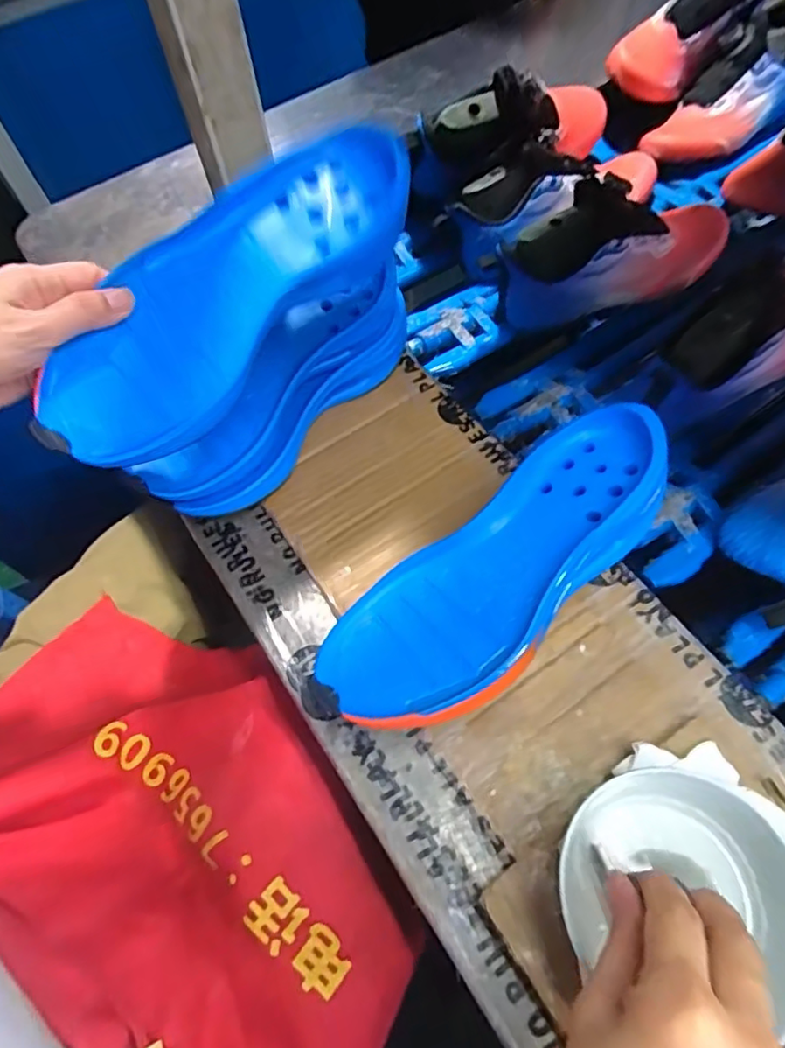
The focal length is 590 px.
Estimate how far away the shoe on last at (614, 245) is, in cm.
55.8
